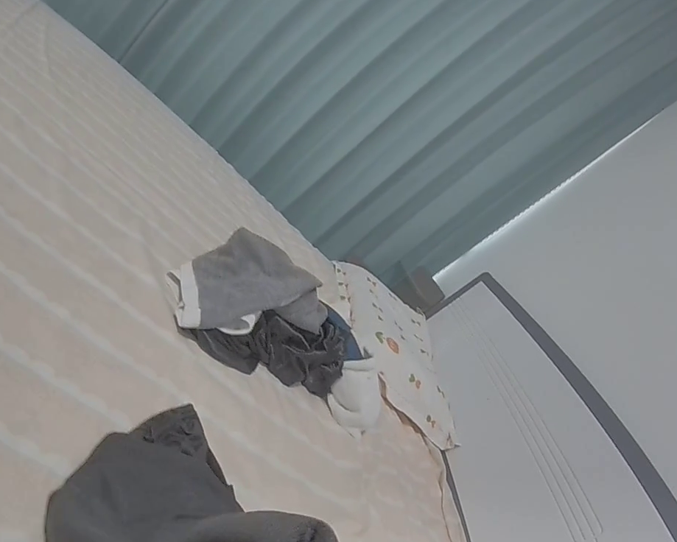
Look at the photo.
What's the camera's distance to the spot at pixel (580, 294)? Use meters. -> 1.138 meters
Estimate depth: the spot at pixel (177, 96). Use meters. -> 1.581 meters
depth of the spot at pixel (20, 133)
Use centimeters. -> 48.8 centimeters
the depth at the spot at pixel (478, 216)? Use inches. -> 72.9 inches
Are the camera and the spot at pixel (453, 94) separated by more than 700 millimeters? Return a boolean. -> True
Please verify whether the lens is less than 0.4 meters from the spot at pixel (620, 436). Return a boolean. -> False
